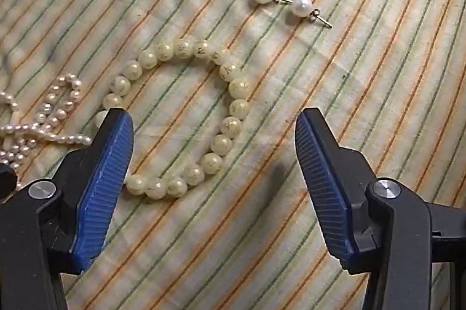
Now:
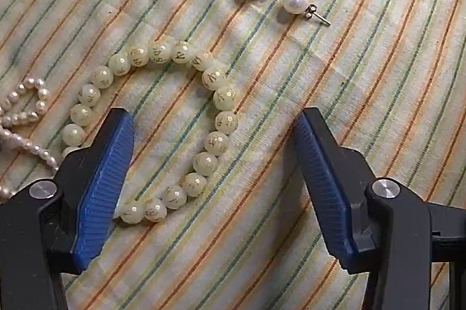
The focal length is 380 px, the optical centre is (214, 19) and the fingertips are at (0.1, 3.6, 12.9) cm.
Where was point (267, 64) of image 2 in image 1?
[277, 59]
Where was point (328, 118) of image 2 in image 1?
[331, 109]
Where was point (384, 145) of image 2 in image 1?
[381, 132]
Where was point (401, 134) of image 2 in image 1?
[395, 122]
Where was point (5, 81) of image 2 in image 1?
[41, 75]
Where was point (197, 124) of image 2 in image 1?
[214, 111]
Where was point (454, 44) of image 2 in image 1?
[443, 45]
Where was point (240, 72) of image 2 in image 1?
[253, 66]
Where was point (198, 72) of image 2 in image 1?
[216, 66]
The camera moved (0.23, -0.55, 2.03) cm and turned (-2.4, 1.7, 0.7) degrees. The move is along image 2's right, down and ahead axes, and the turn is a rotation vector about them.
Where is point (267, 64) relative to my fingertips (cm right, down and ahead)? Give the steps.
Match in image 1: (277, 59)
Lens distortion: small
Corrected for the turn = (277, 59) rotated by (2.4, -1.7, -0.7) degrees = (266, 42)
Disparity in y = 42 - 64 = -22 px
Pixels from centre = 42 - 19 = 23 px
Depth = (focal length * move down - pixels from centre * move ahead) / disparity = (380 * (-0.55) - 23 * 2.03) / (-22) = (-209 - 46.69) / (-22) = -255.69 / (-22) = 11.6 cm
Right of the camera = (x - centre x) * depth / focal length = (267 - 214) * 11.6 / 380 = 1.6 cm
Down from the camera = (y - centre y) * depth / focal length = (64 - 19) * 11.6 / 380 = 1.4 cm
Offset = (right, down, depth) - fingertips = (1.6, 1.4, 11.6) - (0.1, 3.6, 12.9) = (1.5, -2.2, -1.3) cm
Between the fingers? no
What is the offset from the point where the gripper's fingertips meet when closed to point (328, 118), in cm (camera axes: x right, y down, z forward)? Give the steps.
Match in image 1: (331, 109)
Lens distortion: small
Corrected for the turn = (331, 109) rotated by (2.4, -1.7, -0.7) degrees = (319, 90)
Disparity in y = 90 - 118 = -28 px
Pixels from centre = 90 - 19 = 71 px
Depth = (focal length * move down - pixels from centre * move ahead) / disparity = (380 * (-0.55) - 71 * 2.03) / (-28) = (-209 - 144.13) / (-28) = -353.13 / (-28) = 12.6 cm
Right of the camera ≈ 4.0 cm
Down from the camera ≈ 3.5 cm
Offset = (right, down, depth) - fingertips = (4.0, 3.5, 12.6) - (0.1, 3.6, 12.9) = (3.9, -0.1, -0.3) cm
Between the fingers? maybe
